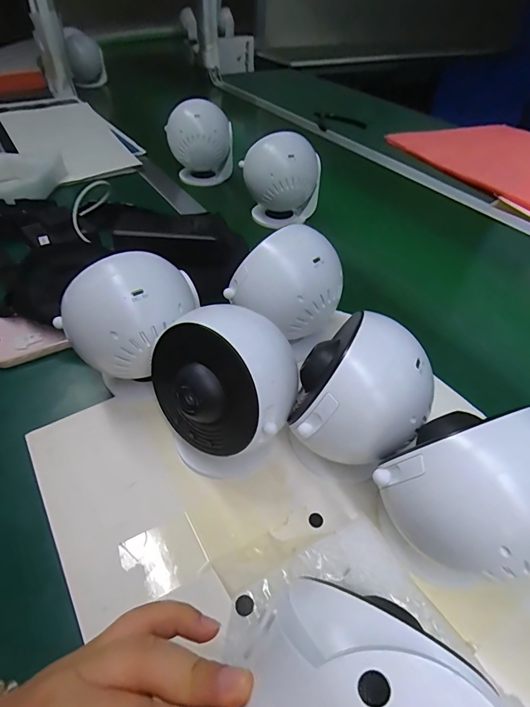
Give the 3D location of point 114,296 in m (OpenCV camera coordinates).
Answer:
(-0.112, -0.042, 0.300)

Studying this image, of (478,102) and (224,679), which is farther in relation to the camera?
(478,102)

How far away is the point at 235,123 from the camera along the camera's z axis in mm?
1484

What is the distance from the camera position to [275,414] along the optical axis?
263 millimetres

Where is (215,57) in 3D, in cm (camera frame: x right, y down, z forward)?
(-15.0, -90.3, 123.1)

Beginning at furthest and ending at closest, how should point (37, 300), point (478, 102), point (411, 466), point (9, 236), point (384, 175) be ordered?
point (478, 102), point (384, 175), point (9, 236), point (37, 300), point (411, 466)

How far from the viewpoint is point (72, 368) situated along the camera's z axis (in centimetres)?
39.8

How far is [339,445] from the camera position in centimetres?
26.4

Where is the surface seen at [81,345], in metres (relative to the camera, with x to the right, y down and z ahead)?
(-0.148, -0.007, 0.327)

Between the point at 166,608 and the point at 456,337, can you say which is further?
the point at 456,337

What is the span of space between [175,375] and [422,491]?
0.558 ft

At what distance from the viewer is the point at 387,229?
1212 mm

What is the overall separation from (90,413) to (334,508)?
0.740 ft

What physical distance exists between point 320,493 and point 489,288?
108.3cm

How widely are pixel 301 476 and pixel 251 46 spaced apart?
1.999m

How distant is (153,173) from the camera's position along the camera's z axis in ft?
2.563

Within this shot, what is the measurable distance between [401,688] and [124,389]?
1.029ft

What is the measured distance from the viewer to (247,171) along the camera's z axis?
575mm

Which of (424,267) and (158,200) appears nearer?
(158,200)

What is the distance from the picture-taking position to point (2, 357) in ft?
1.300

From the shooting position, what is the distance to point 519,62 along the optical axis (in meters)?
1.705

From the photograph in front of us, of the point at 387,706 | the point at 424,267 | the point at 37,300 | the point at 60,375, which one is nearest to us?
the point at 387,706

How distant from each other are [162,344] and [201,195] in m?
0.561
